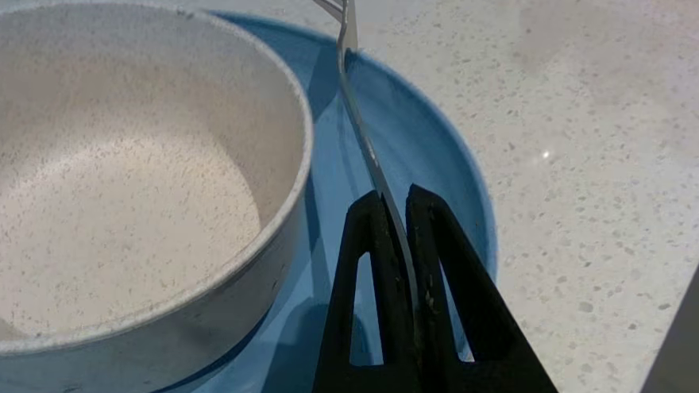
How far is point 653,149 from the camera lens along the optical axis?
238 mm

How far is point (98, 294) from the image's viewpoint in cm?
16.6

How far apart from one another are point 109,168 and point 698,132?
268 mm

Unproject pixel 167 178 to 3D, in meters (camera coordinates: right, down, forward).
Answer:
(-0.069, -0.006, 0.197)

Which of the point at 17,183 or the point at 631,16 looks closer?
the point at 17,183

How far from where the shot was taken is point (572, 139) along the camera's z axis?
239mm

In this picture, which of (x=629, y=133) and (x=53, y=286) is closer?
(x=53, y=286)

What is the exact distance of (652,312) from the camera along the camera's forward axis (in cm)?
17.8

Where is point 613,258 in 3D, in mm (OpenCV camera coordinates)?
(101, 24, 194)

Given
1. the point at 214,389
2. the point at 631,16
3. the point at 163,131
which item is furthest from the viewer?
the point at 631,16

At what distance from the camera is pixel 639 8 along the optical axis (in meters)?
0.326

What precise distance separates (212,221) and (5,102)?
3.12 inches

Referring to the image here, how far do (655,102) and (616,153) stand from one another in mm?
52

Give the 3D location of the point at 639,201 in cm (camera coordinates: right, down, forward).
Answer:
(12.3, 0.2, 21.5)

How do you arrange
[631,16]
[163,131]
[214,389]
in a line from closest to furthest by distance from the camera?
[214,389]
[163,131]
[631,16]

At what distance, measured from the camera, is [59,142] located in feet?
0.638

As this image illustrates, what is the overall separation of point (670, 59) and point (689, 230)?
13.1 cm

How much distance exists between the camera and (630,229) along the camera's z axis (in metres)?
0.204

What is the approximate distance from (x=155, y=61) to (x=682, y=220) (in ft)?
0.712

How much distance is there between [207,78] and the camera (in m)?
0.187

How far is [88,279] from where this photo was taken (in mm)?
169

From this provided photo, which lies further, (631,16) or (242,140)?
(631,16)

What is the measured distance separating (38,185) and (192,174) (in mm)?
54
